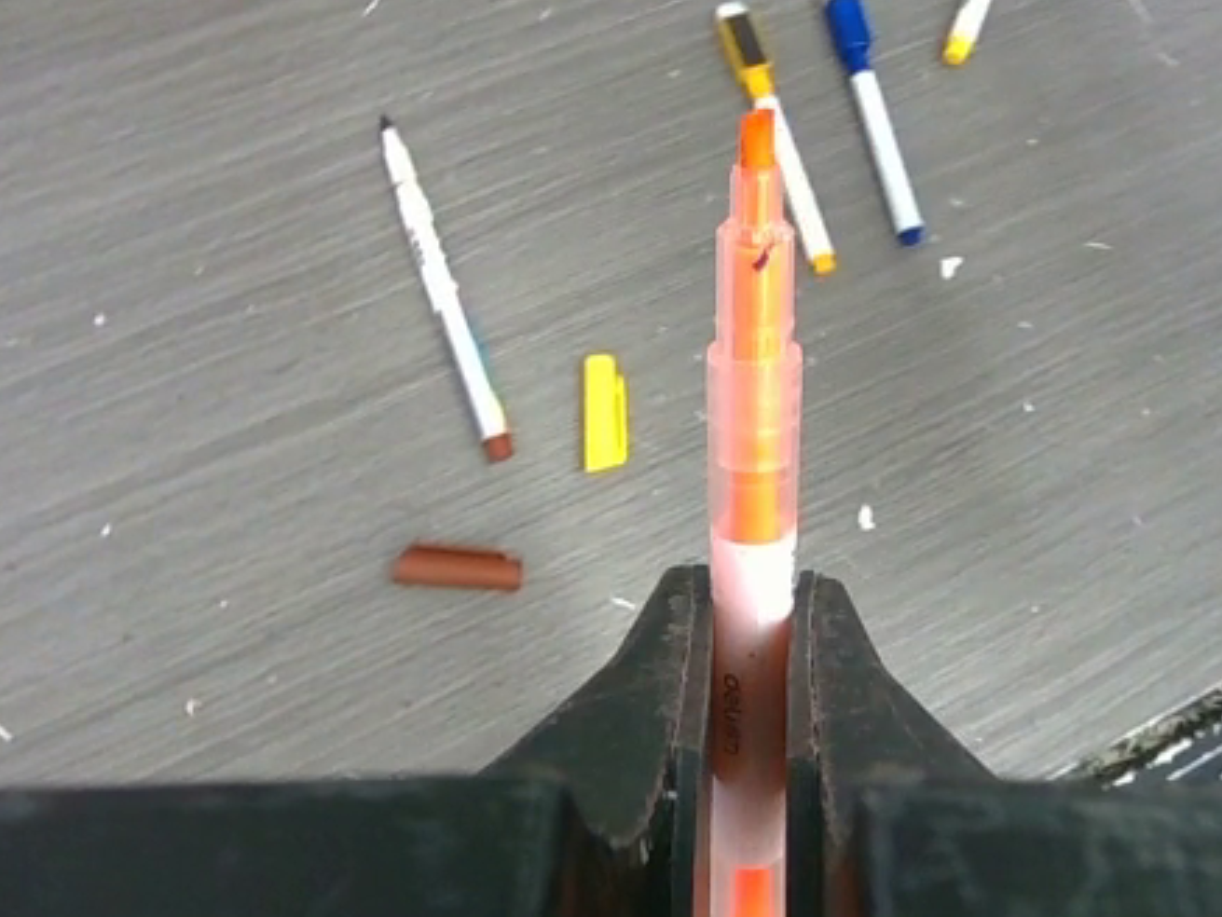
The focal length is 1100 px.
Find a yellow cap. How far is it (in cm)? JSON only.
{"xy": [605, 390], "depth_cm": 38.8}
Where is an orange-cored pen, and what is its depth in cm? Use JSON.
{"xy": [753, 356], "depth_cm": 11.3}
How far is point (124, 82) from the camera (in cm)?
38.8
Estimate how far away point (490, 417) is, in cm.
37.9
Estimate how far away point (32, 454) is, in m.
0.361
